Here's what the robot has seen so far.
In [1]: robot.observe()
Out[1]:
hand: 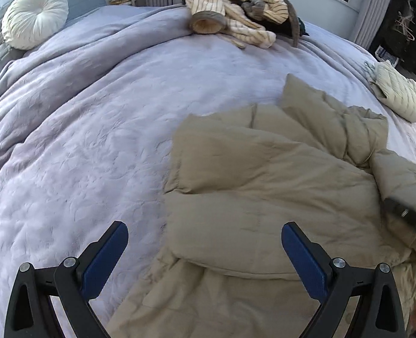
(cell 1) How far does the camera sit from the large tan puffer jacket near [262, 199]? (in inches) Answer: Approximately 7.2 inches.
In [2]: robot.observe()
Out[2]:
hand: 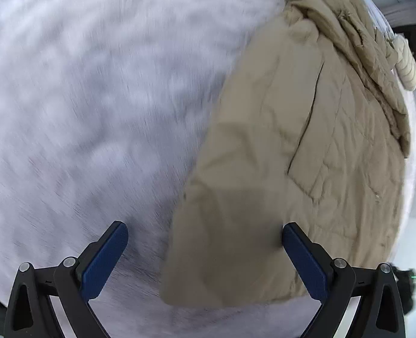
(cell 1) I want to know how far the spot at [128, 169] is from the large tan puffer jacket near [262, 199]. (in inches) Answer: Approximately 7.2 inches.
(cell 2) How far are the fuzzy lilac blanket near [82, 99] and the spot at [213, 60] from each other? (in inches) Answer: Approximately 4.2 inches.
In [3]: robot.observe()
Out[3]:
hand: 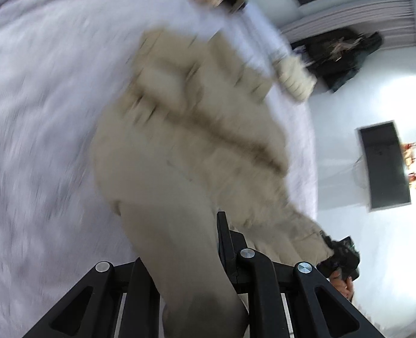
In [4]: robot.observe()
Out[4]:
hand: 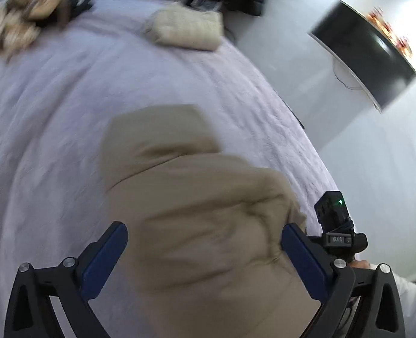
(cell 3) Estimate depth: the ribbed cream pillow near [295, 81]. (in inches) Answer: Approximately 30.1 inches.
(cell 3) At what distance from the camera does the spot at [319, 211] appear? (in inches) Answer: Approximately 55.8 inches.
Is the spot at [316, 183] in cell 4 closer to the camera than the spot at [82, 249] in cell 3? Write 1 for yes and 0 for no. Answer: 0
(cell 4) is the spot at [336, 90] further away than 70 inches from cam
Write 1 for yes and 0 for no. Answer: 0
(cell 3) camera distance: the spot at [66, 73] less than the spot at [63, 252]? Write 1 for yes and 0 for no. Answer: 0
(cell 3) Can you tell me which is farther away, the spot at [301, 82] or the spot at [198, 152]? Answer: The spot at [301, 82].
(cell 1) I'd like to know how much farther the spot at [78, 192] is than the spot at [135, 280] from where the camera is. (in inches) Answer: Approximately 2.0 inches.
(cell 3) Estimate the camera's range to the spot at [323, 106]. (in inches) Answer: Approximately 63.0 inches.
